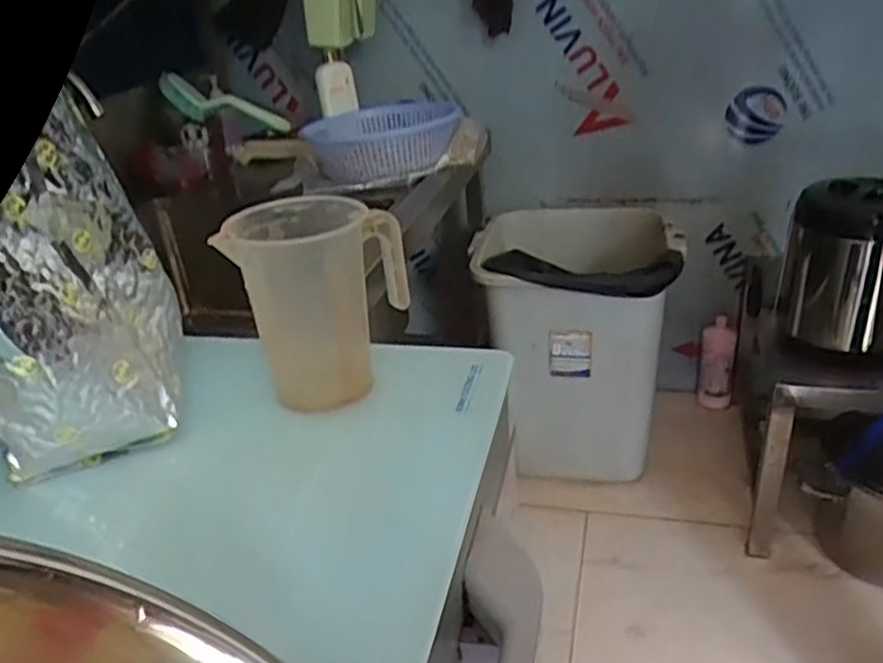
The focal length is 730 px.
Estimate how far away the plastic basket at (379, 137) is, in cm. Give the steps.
Opposite edges: (304, 141), (461, 113)
True span parallel to the image plane ≈ 29.9 cm
Span in the image = sqrt((461 - 304)^2 + (141 - 113)^2) = 159 px
Depth = focal length * true span / span in the image = 730 * 29.9 / 159 = 137.3 cm
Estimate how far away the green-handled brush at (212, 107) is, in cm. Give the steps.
Opposite edges: (157, 83), (290, 132)
True span parallel to the image plane ≈ 27.8 cm
Span in the image = sqrt((290 - 157)^2 + (132 - 83)^2) = 142 px
Depth = focal length * true span / span in the image = 730 * 27.8 / 142 = 142.9 cm
